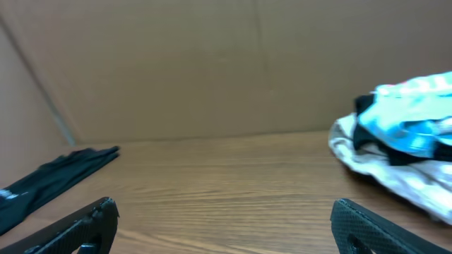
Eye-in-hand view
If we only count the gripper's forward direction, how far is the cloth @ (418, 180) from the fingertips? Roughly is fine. The approach-axis offset between the TCP and the cloth @ (418, 180) is 16 cm.
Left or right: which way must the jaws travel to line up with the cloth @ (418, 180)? To bring the tool in line with the cloth @ (418, 180), nudge it right.
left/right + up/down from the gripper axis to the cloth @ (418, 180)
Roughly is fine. The sideways and vertical offset from the gripper's axis to the cloth @ (418, 180) is 25 cm right and 11 cm down.
